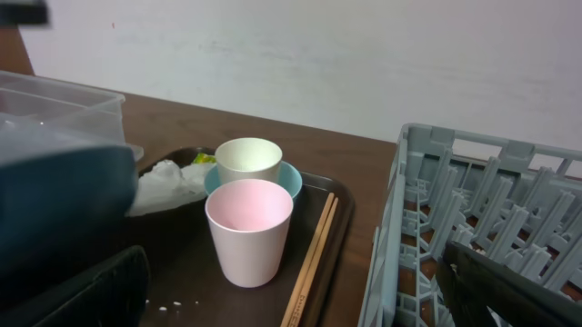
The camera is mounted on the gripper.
The photo shows the black tray seen at (170, 232), relative to the small light-blue bowl seen at (289, 182), on the left.
The white cup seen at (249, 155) is out of line with the gripper, and to fix that it must be moved in the image to the right.
In this shot, the vertical image direction of the black tray seen at (170, 232) with respect to the small light-blue bowl seen at (289, 182) is down.
In image terms, the vertical direction the black tray seen at (170, 232) must move to reach the white cup is up.
